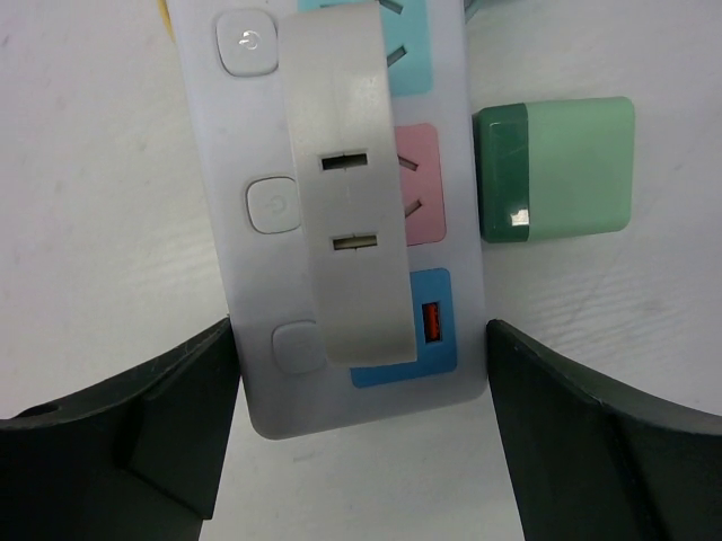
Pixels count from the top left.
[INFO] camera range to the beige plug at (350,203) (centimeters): 11.1
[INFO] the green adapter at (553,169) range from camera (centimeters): 14.0
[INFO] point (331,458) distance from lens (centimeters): 18.9
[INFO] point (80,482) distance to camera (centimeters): 6.4
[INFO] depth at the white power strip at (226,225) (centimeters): 12.2
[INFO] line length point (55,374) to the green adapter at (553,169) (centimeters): 23.0
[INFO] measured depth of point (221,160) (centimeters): 11.8
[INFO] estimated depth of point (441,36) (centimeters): 11.9
